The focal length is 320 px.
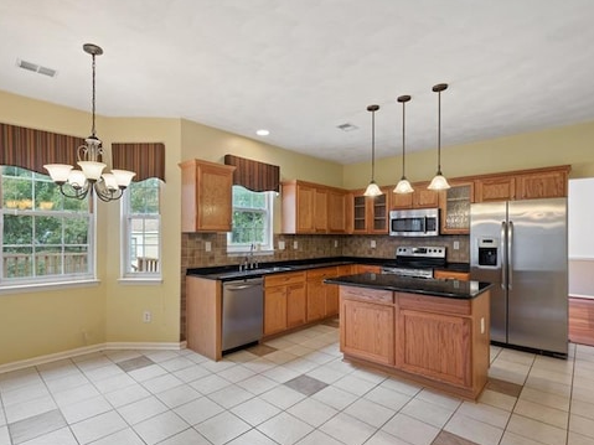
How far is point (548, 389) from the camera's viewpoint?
3.17 metres

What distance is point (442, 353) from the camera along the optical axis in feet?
9.76

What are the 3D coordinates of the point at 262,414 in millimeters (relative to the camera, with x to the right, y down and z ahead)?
(-287, 1520, 2499)

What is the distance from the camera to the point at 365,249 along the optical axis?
21.3 ft

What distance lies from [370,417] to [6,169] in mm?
4191

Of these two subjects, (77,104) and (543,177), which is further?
(543,177)

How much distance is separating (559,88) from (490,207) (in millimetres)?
1518

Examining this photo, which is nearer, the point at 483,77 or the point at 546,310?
the point at 483,77

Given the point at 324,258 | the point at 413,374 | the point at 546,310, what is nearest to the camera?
the point at 413,374

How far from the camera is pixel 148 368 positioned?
3.21m

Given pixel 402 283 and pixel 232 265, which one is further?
pixel 232 265

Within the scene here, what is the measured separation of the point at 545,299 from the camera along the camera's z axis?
13.6 ft

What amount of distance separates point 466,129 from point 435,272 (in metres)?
2.03

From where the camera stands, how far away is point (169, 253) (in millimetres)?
3818

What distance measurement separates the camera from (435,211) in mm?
5314

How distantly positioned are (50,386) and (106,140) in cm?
267

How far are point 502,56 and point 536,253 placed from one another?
254cm

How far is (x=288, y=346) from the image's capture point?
413 cm

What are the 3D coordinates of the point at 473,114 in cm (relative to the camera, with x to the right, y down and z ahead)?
(205, -127, 410)

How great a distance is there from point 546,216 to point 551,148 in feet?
3.78

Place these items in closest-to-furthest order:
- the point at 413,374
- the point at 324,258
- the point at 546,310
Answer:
the point at 413,374 < the point at 546,310 < the point at 324,258

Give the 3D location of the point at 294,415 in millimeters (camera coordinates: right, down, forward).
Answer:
(-34, 1522, 2512)

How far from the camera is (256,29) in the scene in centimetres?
228
